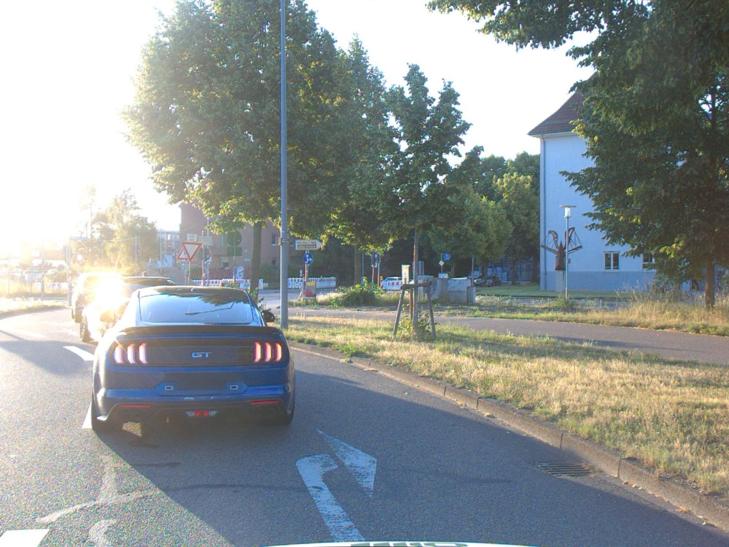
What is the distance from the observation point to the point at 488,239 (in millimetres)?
72831

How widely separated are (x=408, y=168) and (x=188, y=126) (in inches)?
307

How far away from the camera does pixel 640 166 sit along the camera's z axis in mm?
20075

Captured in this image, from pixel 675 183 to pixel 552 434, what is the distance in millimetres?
13691

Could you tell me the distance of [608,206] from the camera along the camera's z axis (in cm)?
2049

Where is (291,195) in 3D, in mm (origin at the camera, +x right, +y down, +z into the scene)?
(-2208, -2224, 22146)

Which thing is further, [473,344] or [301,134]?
[301,134]

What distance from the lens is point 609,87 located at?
9.00m

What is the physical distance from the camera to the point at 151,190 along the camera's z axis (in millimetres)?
25660

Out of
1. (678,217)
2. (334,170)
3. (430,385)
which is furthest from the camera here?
(334,170)

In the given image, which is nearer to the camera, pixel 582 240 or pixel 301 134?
pixel 301 134

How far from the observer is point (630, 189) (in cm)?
1989

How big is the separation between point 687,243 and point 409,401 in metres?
11.9

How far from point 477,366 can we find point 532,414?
445cm

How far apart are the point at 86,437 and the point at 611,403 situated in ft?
18.4

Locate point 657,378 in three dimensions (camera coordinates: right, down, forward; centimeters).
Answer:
(421, 144, 1053)

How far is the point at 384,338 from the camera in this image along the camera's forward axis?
16686 mm

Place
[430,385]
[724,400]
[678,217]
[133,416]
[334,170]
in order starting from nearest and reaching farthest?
[133,416]
[724,400]
[430,385]
[678,217]
[334,170]

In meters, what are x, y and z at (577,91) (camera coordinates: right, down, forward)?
(2.64, -2.15, 9.07)

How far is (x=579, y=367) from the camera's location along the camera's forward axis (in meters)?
12.1

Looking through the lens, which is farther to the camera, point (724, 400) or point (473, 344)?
point (473, 344)

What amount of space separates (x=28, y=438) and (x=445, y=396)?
5.10 metres

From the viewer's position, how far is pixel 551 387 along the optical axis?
9754 mm
